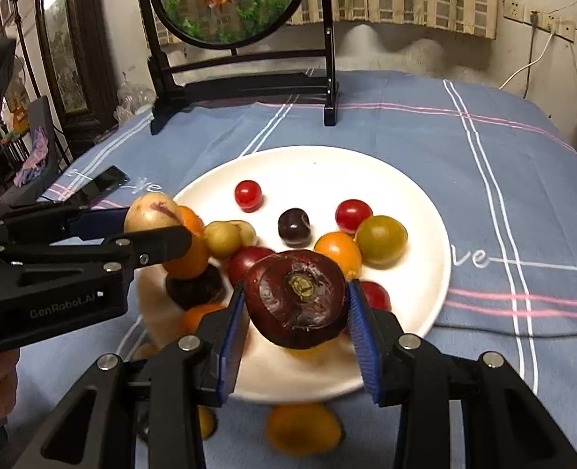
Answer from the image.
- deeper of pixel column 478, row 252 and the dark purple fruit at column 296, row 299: pixel column 478, row 252
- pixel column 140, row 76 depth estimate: 1253mm
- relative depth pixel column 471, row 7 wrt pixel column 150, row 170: 166mm
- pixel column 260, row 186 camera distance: 285mm
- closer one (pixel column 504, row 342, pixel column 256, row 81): pixel column 504, row 342
